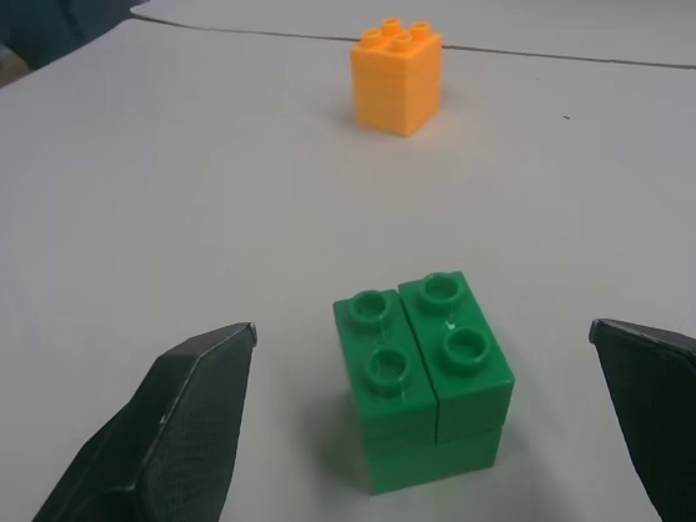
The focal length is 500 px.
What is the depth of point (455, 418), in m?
0.10
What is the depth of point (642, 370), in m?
0.08
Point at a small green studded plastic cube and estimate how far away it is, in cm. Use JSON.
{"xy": [467, 369], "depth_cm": 9.4}
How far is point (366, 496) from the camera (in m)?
0.11
